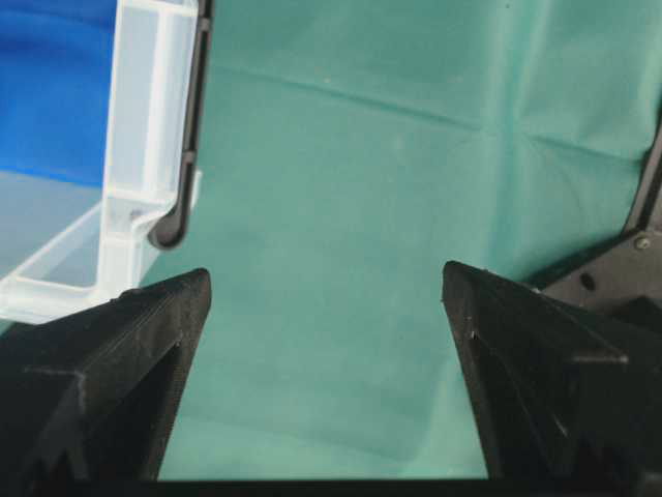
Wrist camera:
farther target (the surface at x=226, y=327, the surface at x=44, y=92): the surface at x=226, y=327
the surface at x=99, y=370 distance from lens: 4.0 in
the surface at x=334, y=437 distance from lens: 18.8 in
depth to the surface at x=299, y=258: 17.2 in
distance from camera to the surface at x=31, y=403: 3.3 in
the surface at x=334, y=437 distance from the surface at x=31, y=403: 16.1 in
